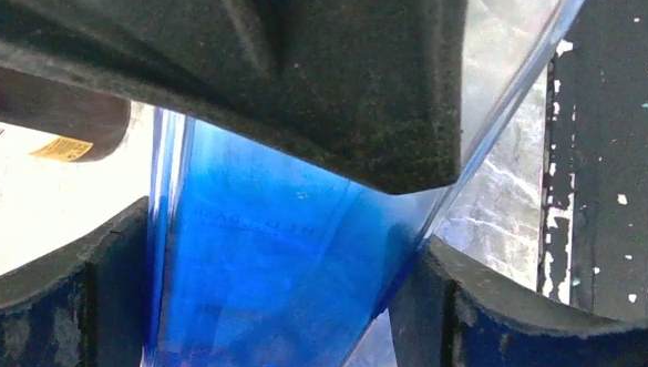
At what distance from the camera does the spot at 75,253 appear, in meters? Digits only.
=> 0.100
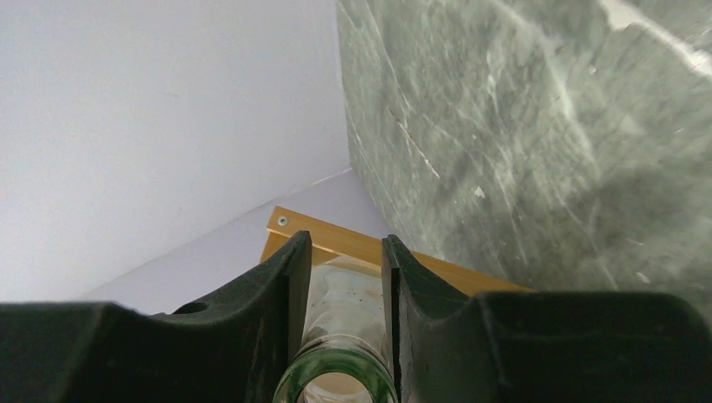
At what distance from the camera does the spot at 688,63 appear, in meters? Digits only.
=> 0.132
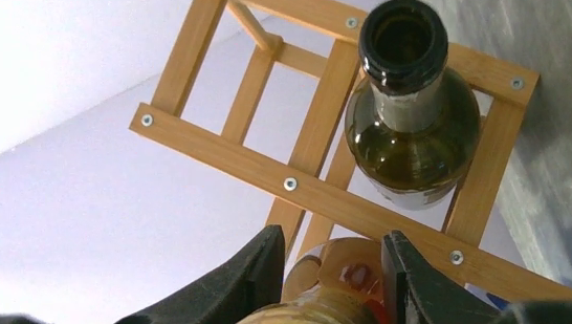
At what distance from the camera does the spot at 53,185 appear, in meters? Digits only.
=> 0.795
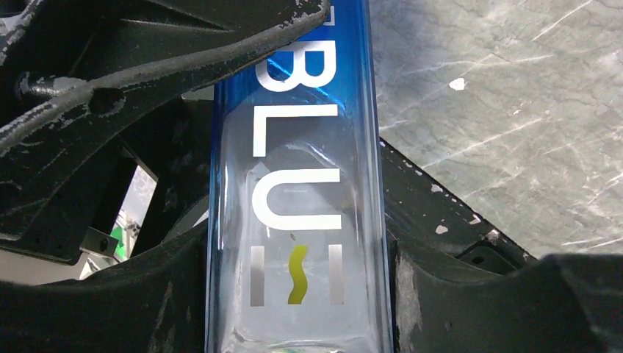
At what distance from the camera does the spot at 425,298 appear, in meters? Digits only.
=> 0.072
